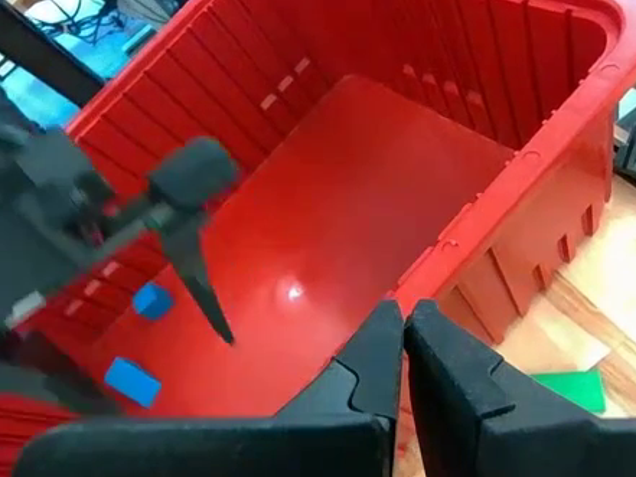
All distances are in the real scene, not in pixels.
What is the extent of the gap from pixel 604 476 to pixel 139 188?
0.482 m

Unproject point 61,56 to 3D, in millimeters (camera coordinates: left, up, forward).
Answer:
(265, 189, 516)

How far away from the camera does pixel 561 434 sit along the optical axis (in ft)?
0.121

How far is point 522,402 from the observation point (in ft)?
0.194

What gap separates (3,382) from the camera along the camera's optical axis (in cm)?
22.0

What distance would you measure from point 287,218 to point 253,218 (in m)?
0.046

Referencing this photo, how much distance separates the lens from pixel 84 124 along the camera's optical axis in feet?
1.373

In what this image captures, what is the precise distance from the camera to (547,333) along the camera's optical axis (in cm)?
38.0

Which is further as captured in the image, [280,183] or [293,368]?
[280,183]

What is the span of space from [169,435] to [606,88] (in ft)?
0.715

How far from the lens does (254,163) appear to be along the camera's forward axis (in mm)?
542

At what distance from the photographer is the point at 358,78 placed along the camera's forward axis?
0.529 metres

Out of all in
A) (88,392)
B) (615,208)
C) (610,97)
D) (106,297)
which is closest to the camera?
(610,97)

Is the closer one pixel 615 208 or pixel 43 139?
pixel 43 139

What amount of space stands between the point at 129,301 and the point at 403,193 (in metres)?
0.314

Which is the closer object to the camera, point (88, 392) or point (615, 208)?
point (88, 392)

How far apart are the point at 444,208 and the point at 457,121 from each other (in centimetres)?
9.1

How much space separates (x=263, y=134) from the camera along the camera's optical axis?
529mm

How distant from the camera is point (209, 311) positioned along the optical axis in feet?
0.876

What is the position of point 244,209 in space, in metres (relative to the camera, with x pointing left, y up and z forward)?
(0.079, 0.032, 0.528)

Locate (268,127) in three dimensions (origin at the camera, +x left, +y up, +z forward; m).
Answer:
(0.053, 0.123, 0.528)

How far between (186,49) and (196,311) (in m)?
0.250

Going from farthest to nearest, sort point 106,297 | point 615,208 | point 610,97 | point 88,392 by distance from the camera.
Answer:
point 106,297, point 615,208, point 88,392, point 610,97
